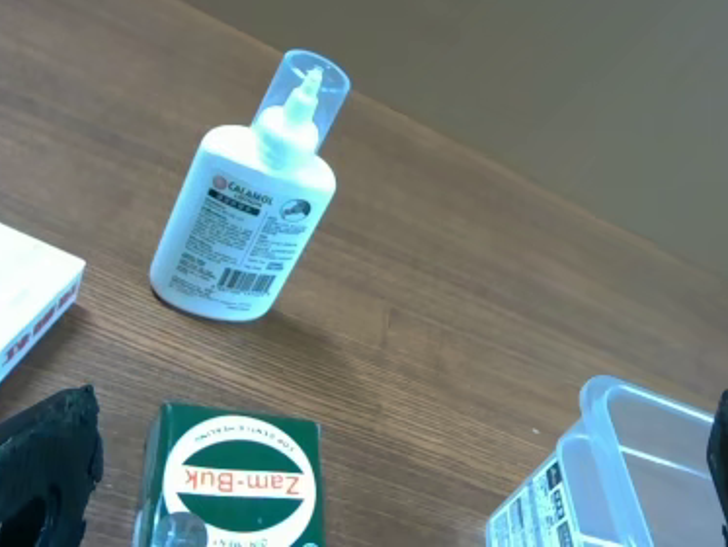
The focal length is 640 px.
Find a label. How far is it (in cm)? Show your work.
Pixel: (254, 225)
Opposite edges: (194, 223), (294, 261)
Span in pixels = sqrt((294 - 194)^2 + (261 - 223)^2) = 107 px
Physical span ≈ 5.0 cm
Depth = focal length * physical span / span in pixels = 640 * 5.0 / 107 = 29.9 cm
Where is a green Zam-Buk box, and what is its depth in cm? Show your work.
Pixel: (233, 462)
Opposite edges: (145, 474), (321, 474)
Span in pixels = 321 - 145 = 176 px
Physical span ≈ 6.4 cm
Depth = focal length * physical span / span in pixels = 640 * 6.4 / 176 = 23.3 cm
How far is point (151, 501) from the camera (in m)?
0.217
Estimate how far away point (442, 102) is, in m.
0.620
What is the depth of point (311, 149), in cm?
27.7
